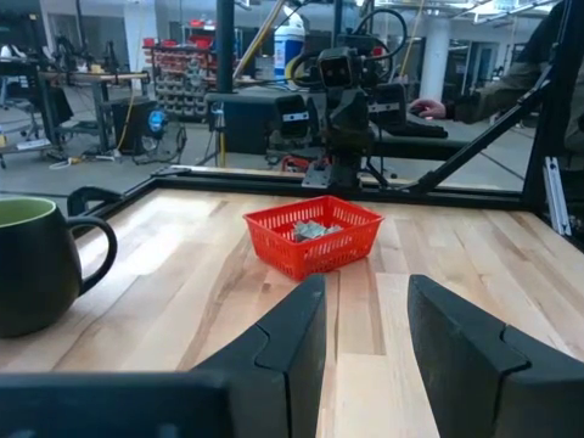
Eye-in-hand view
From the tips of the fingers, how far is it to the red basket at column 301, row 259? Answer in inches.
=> I estimate 12.6 inches.
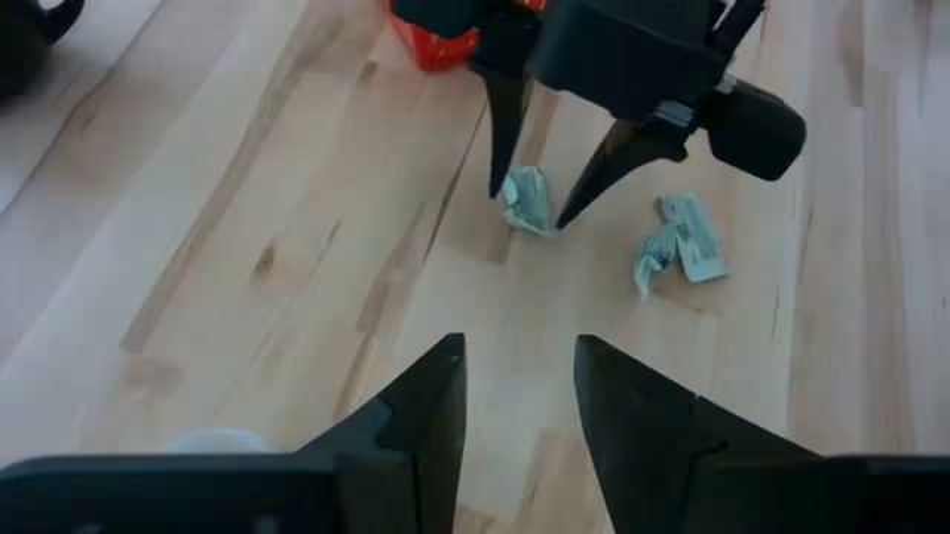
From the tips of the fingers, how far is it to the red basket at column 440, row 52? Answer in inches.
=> I estimate 10.1 inches.
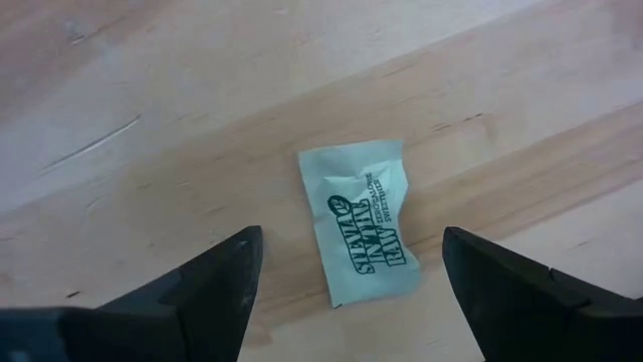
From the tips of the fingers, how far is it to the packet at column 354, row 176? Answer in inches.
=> I estimate 0.9 inches.
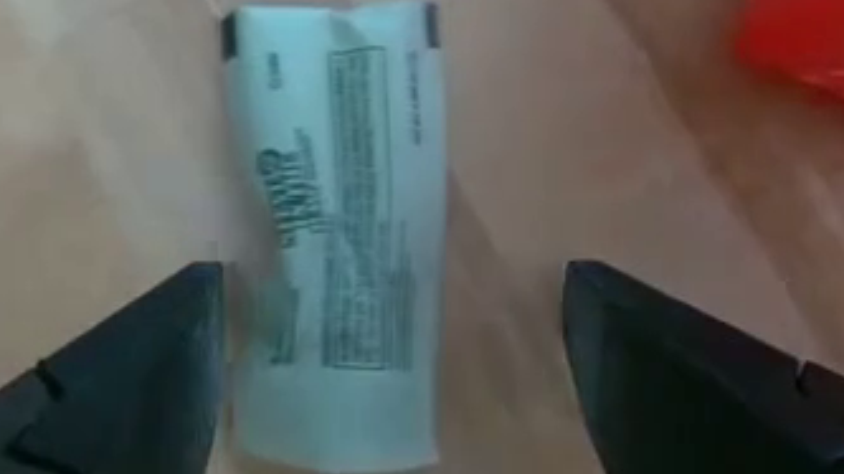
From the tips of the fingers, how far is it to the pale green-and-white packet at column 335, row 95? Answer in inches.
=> I estimate 1.2 inches.
